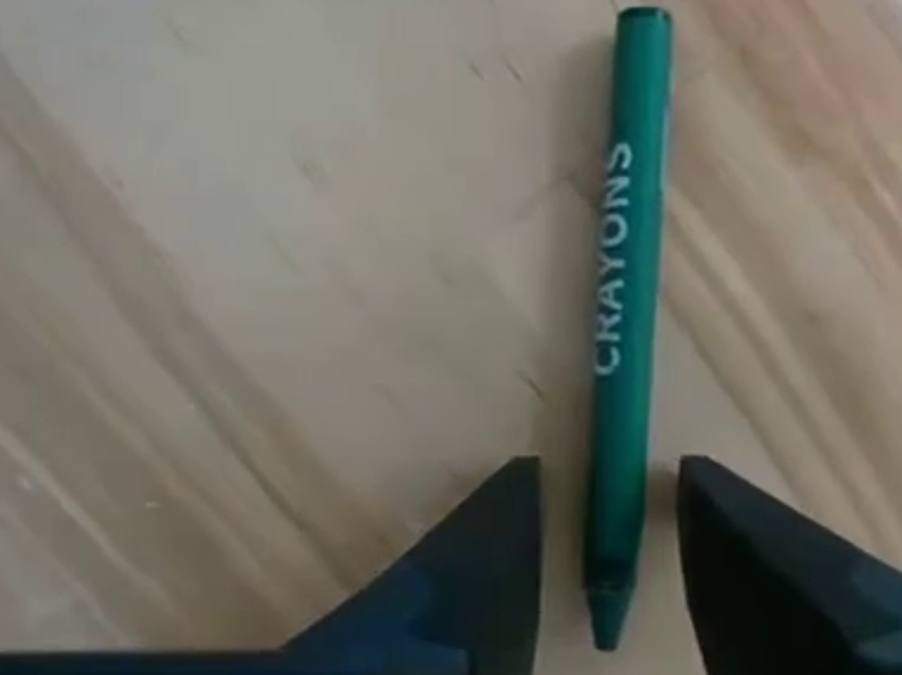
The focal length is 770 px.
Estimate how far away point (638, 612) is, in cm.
10.5
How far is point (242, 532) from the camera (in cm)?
10.1
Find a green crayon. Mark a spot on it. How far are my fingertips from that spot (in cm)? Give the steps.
Where the fingertips would meet: pixel (616, 487), depth ≈ 10.9 cm
Green crayon: pixel (619, 215), depth ≈ 9.8 cm
Forward = object depth - fingertip depth = 9.8 - 10.9 = -1.1 cm
Right of the fingertips ≈ -0.1 cm
Down from the fingertips ≈ -3.7 cm
Straight-line distance = √(forward² + right² + down²) = √((-1.1)² + (-0.1)² + (-3.7)²) = 3.9 cm
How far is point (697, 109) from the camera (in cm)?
10.3
